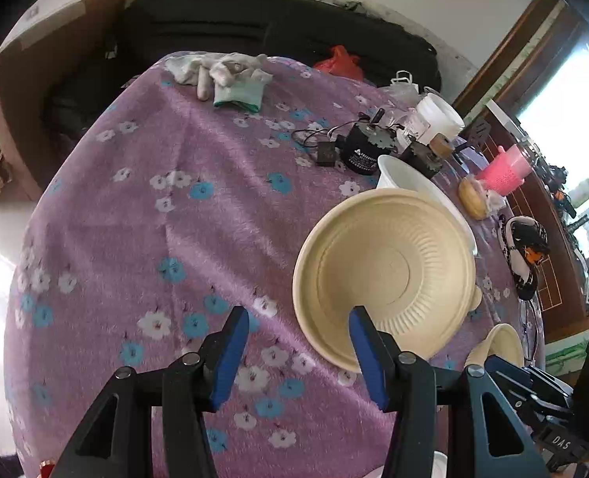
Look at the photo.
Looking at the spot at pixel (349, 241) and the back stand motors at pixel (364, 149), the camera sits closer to the spot at pixel (349, 241).
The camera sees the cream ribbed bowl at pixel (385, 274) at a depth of 19.4 centimetres.
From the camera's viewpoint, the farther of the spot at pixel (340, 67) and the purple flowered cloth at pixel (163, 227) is the spot at pixel (340, 67).
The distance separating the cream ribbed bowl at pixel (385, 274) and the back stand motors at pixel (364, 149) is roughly 15.8 centimetres.
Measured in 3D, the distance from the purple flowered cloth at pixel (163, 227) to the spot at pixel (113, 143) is 14.9 centimetres.
